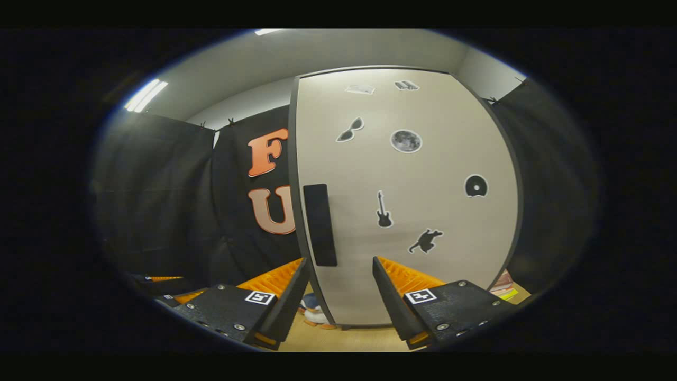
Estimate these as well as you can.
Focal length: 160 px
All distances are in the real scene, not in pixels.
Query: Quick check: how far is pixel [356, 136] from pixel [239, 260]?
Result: about 78.3 centimeters
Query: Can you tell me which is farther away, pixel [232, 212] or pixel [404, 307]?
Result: pixel [232, 212]
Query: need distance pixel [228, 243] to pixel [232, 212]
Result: about 16.6 centimeters
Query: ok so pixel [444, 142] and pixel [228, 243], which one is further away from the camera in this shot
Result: pixel [228, 243]
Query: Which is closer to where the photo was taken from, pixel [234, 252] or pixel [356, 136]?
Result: pixel [356, 136]
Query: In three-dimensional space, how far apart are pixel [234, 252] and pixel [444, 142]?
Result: about 86.3 centimeters
